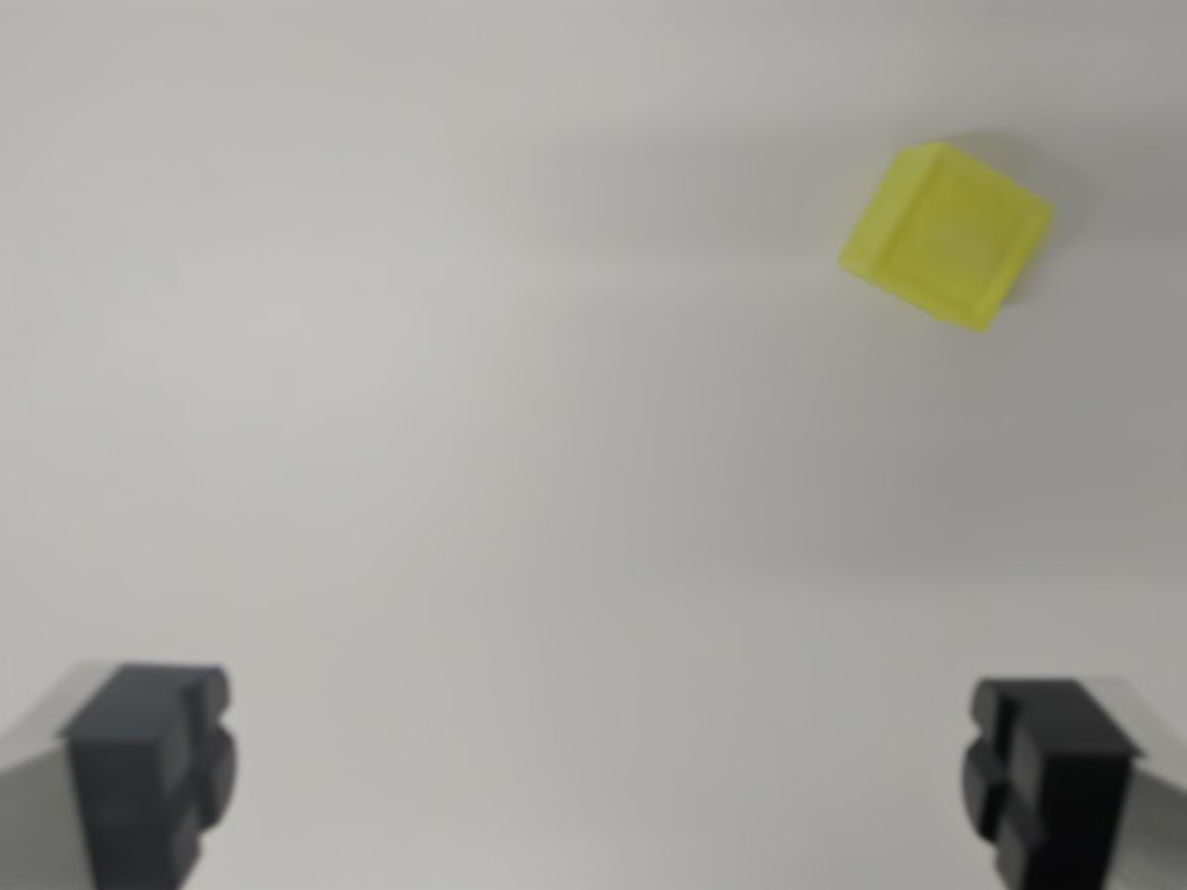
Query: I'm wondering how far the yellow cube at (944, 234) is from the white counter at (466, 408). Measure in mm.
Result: Estimated: 217 millimetres.
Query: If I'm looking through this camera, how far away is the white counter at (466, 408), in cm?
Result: I'd say 43.4 centimetres.
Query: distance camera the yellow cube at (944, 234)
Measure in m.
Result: 0.361 metres or so.
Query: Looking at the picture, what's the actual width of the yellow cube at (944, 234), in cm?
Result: 6.4 centimetres or so.
